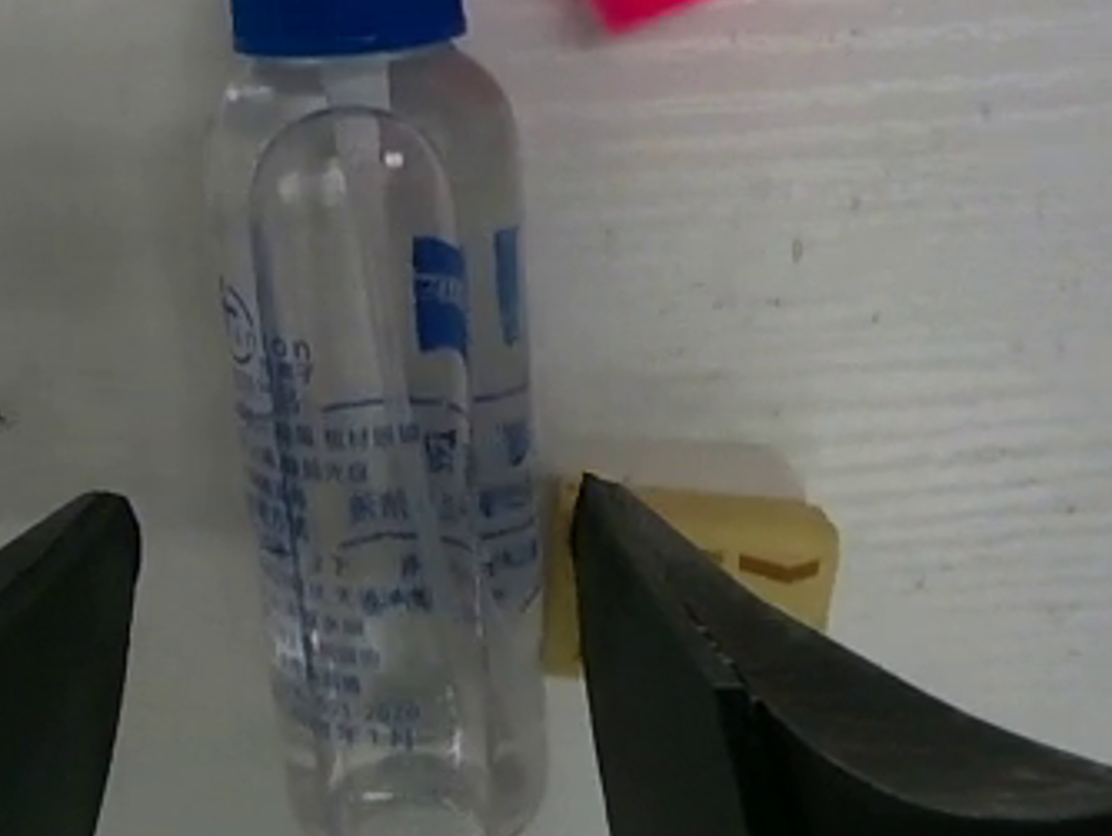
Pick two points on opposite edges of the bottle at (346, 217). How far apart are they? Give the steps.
True span: about 3.1 cm
Edge pixels: (216, 226), (518, 207)
Span in pixels = sqrt((518 - 216)^2 + (226 - 207)^2) = 303 px
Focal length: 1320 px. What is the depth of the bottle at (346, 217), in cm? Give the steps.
Depth = focal length * true span / span in pixels = 1320 * 3.1 / 303 = 13.5 cm
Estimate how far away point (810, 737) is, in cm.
7.7
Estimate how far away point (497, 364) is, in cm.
13.7
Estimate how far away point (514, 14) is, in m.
0.144
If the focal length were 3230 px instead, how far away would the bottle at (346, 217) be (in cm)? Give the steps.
Depth = focal length * true span / span in pixels = 3230 * 3.1 / 303 = 33.0 cm
